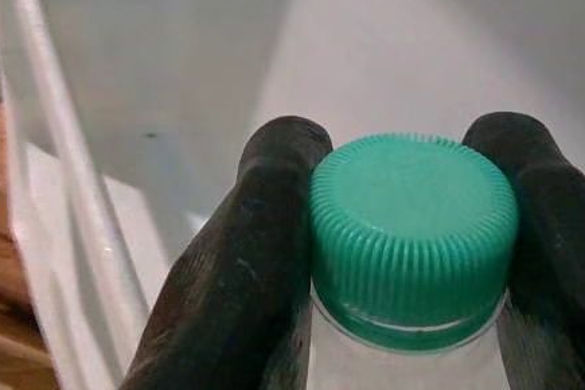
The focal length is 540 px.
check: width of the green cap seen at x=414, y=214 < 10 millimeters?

no

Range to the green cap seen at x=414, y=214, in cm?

approximately 7.0 centimeters

